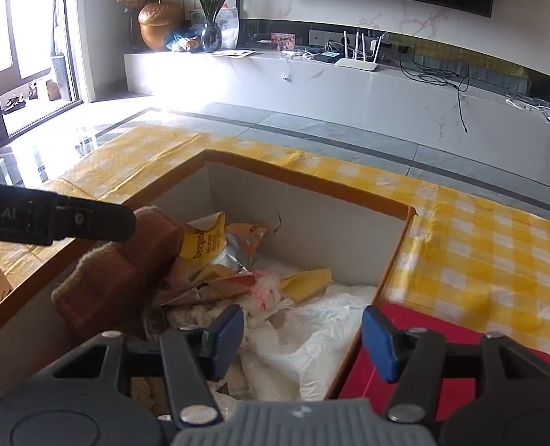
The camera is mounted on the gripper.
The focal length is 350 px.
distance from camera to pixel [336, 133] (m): 1.62
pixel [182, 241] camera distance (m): 0.31
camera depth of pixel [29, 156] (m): 1.64
